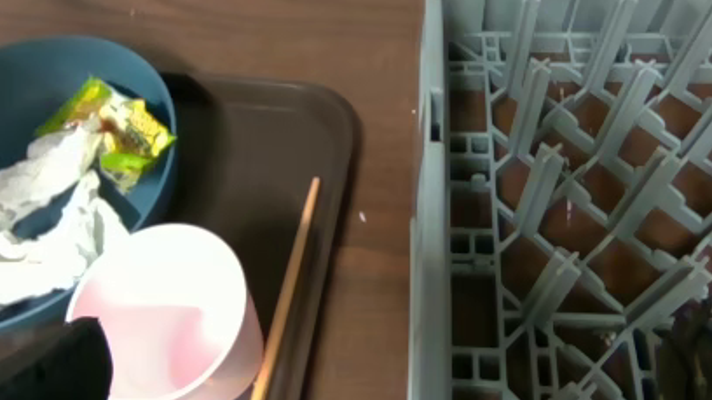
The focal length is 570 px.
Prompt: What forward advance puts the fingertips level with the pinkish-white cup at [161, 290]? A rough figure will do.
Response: 13 cm.

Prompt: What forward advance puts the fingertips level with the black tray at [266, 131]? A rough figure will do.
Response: 29 cm.

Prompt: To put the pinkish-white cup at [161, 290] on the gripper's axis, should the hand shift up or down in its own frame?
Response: Down.

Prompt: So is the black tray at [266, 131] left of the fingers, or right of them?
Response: Left.

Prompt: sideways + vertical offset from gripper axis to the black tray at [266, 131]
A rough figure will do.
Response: Left: 8 cm, then down: 7 cm.

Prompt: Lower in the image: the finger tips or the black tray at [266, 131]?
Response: The finger tips.

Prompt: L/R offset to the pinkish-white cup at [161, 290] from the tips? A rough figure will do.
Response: Left: 9 cm.

